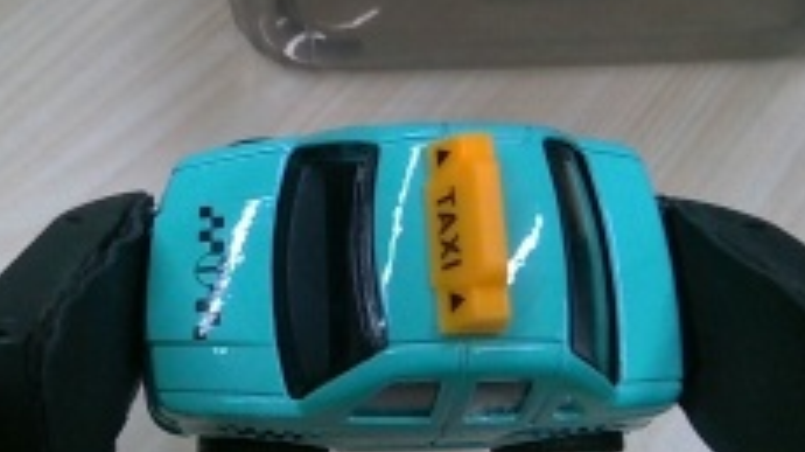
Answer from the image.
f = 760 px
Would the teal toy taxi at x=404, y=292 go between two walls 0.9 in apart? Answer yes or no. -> No
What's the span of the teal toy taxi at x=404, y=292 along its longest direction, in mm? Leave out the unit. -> 60
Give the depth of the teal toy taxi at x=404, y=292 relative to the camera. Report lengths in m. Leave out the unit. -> 0.077
